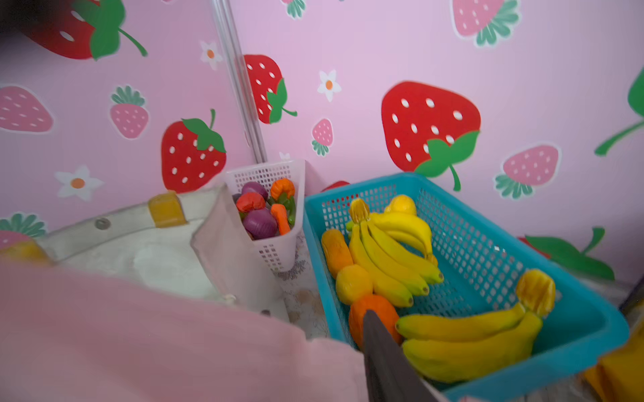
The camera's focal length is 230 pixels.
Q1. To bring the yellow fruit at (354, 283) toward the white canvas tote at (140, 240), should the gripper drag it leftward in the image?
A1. yes

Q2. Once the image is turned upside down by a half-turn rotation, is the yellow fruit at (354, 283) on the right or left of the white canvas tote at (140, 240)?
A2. left

